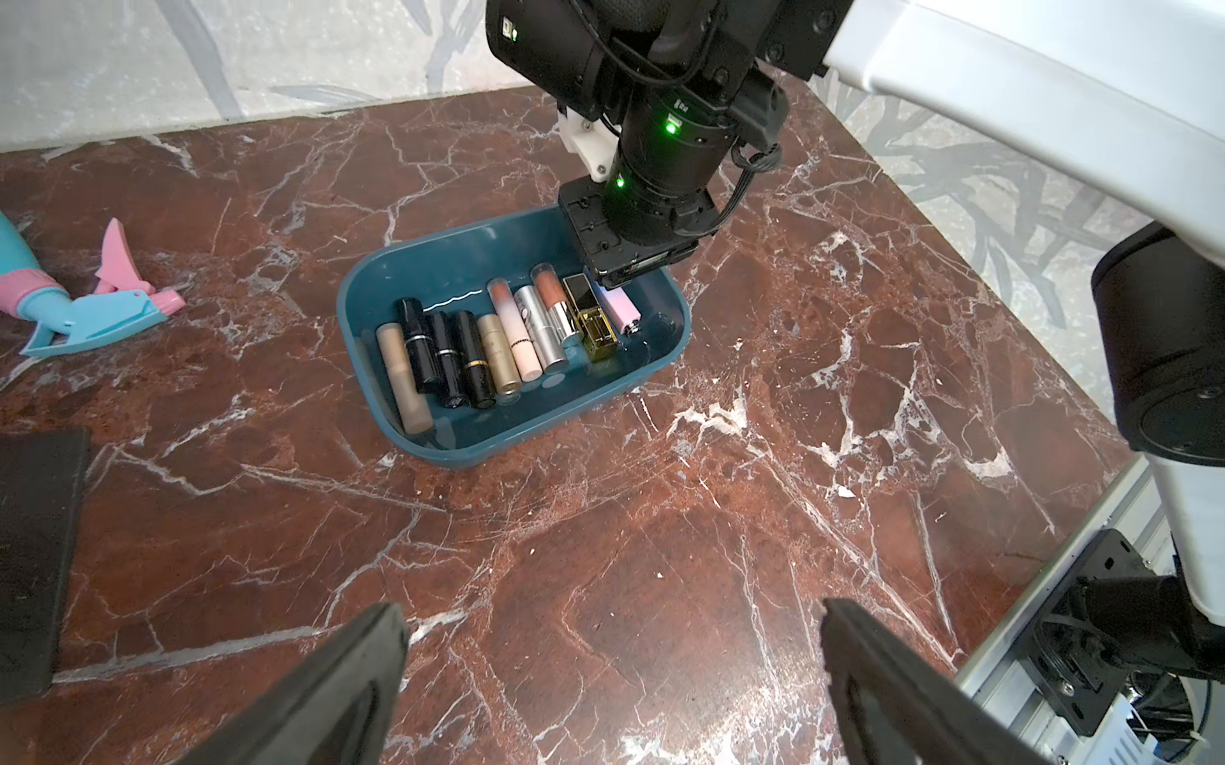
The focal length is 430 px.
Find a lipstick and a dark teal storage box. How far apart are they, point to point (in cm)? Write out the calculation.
Lipstick: pixel (499, 291), depth: about 37.9 cm
Dark teal storage box: pixel (440, 266), depth: about 35.1 cm
Gap in the image plane: about 4.3 cm
Depth gap = 37.9 - 35.1 = 2.8 cm
Straight-line distance = sqrt(gap in the image plane^2 + depth gap^2) = sqrt(4.3^2 + 2.8^2) = 5.1 cm
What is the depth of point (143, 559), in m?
0.26
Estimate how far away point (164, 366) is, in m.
0.31
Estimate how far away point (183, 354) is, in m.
0.32
